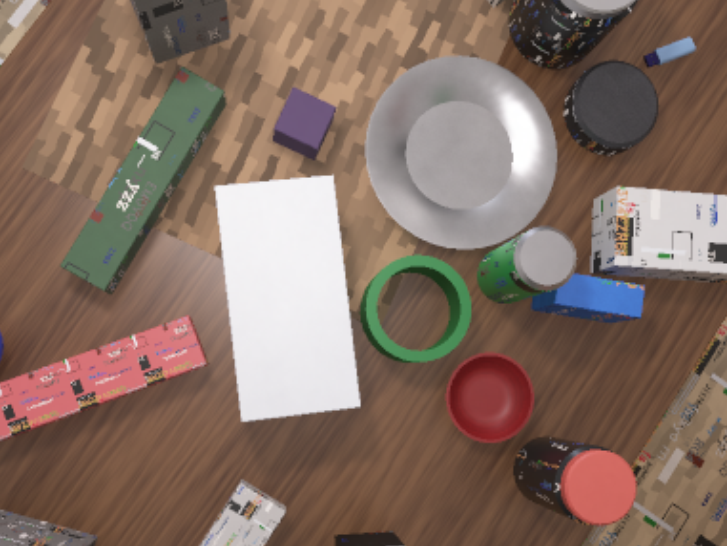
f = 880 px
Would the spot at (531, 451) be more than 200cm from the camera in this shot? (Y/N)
N
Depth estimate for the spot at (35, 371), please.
About 75.4cm
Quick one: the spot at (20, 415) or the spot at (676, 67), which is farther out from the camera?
The spot at (676, 67)
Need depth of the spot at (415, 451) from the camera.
About 82.0cm
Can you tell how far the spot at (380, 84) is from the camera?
About 85.7cm
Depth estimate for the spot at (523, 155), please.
About 85.7cm
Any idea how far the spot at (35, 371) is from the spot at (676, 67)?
About 67.5cm
